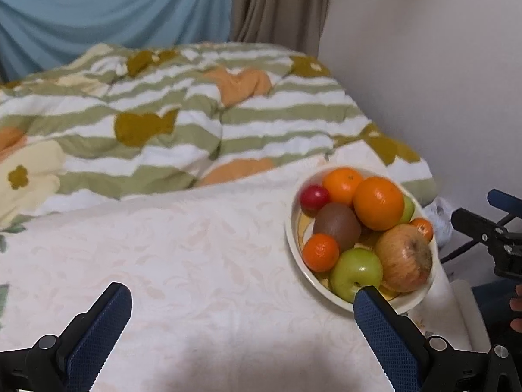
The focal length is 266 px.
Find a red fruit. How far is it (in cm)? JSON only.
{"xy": [314, 198], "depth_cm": 28.7}
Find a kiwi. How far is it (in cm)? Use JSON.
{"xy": [336, 225], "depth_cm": 26.0}
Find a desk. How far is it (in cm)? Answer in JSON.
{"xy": [168, 257], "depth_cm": 27.2}
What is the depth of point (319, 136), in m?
0.630
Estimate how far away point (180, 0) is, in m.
0.998
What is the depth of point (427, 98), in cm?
66.0
